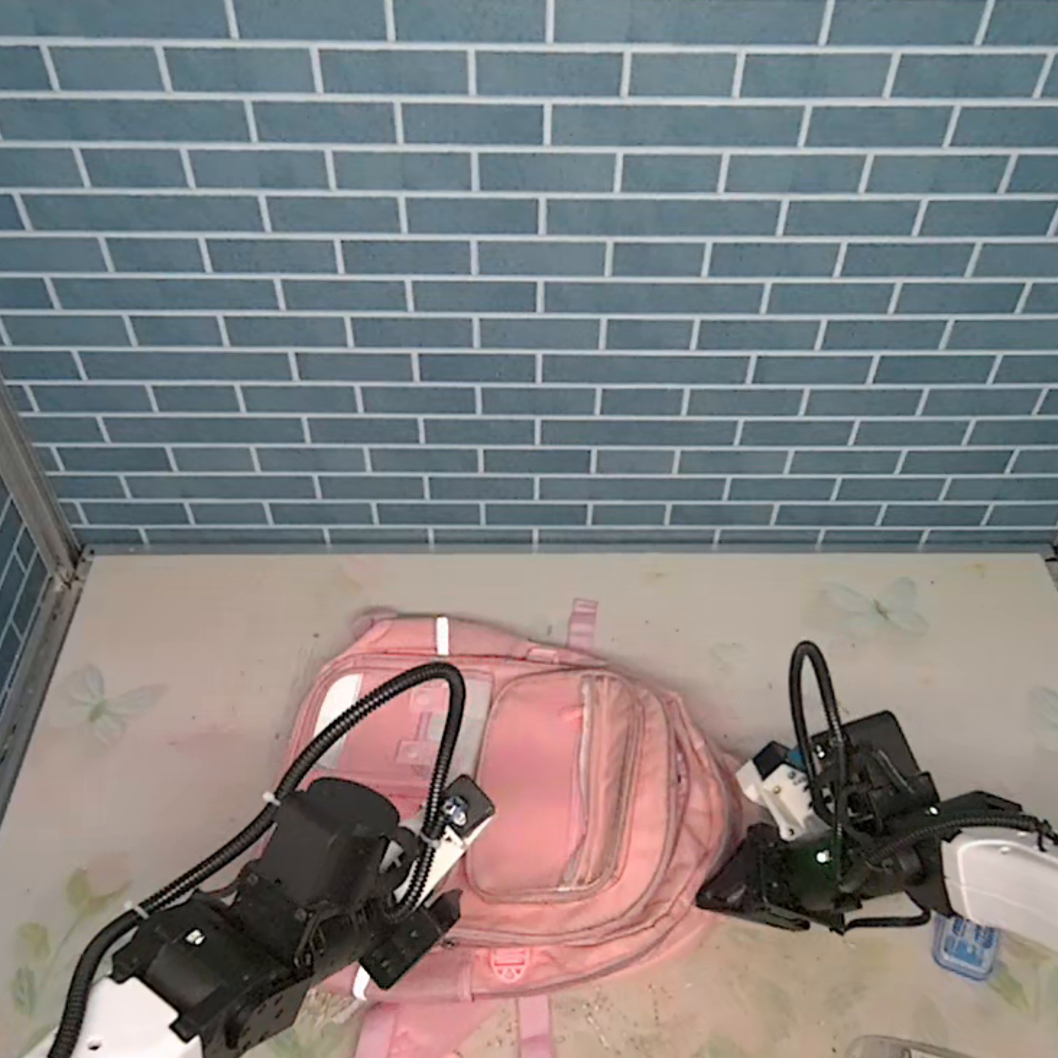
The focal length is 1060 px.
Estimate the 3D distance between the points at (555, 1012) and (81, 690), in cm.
60.0
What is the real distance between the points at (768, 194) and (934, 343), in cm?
24.9
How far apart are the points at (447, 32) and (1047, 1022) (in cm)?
94.8
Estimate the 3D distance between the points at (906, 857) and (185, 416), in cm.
84.0
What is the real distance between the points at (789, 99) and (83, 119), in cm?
58.9
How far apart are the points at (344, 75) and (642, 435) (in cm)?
45.8
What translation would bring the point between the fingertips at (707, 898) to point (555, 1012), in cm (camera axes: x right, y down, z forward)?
-12.8, 9.4, -0.6
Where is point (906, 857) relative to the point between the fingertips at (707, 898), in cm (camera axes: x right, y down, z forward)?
9.2, -7.7, -21.5
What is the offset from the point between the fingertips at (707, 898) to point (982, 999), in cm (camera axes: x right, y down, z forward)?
23.5, 8.8, 1.0
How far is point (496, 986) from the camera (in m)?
0.870
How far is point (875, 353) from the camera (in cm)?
107.3
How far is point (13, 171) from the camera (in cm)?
92.6
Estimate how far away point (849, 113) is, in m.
0.888
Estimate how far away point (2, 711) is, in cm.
114.4
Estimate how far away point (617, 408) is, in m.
1.121
